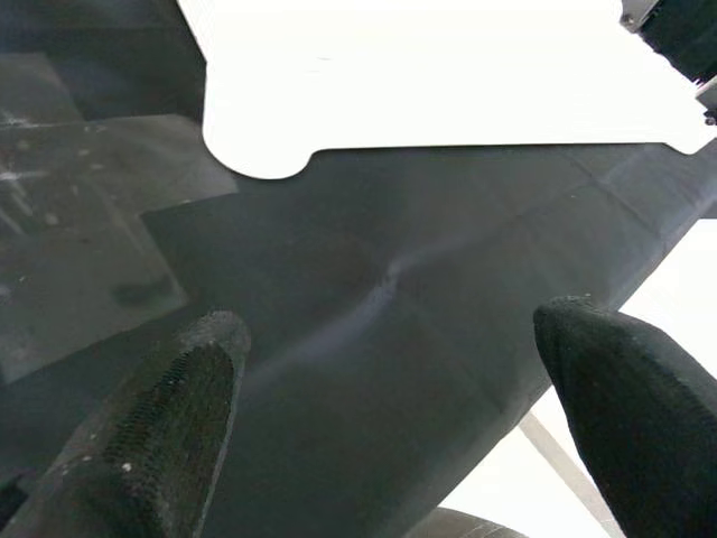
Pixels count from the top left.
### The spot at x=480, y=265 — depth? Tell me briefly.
Around 26 cm.

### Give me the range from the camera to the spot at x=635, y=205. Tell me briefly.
Estimated at 36 cm.

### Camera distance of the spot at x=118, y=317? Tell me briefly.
The depth is 17 cm.

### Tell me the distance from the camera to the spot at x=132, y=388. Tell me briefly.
Its depth is about 7 cm.

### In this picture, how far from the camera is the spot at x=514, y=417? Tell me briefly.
21 cm, roughly.

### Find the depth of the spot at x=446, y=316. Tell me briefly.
Somewhere near 23 cm.

